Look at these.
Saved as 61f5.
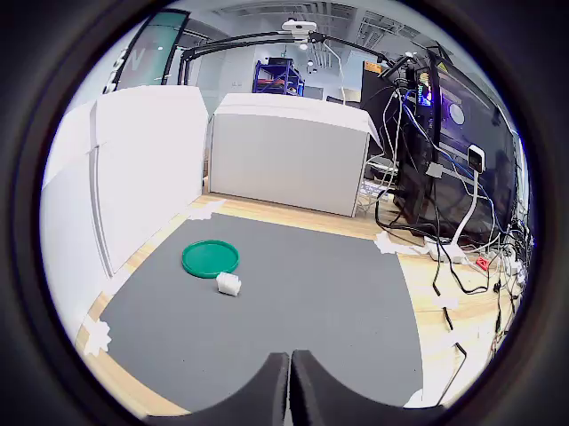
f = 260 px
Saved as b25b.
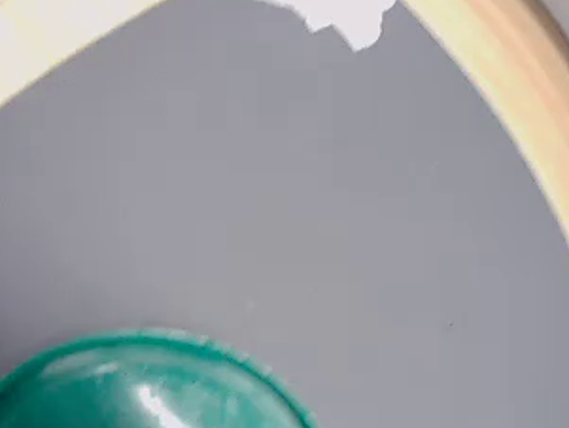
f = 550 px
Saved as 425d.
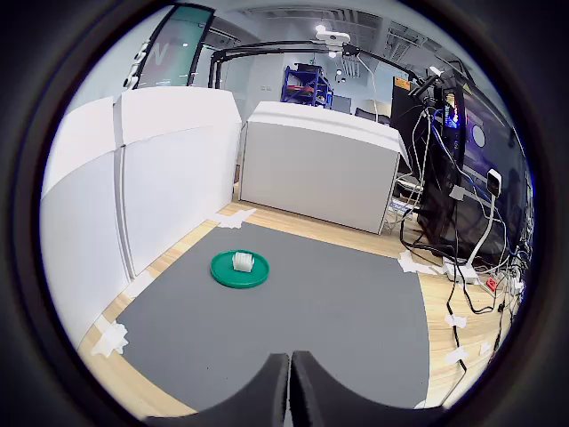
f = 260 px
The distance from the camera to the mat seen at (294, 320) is 281 millimeters.
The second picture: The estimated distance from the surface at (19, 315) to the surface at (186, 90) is 66 millimeters.
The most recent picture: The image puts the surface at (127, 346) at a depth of 172 millimeters.
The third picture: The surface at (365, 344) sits 247 millimeters from the camera.
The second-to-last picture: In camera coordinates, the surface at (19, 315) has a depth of 104 millimeters.
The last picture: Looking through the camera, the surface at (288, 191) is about 558 millimeters away.
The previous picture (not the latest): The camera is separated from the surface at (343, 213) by 128 millimeters.
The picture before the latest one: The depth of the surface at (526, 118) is 157 millimeters.
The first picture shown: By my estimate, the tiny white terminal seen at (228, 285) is 283 millimeters from the camera.
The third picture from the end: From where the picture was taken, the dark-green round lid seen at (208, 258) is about 344 millimeters away.
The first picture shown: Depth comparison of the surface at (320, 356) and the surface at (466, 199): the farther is the surface at (466, 199).
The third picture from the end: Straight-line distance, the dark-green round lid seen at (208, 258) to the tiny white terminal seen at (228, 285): 78 millimeters.
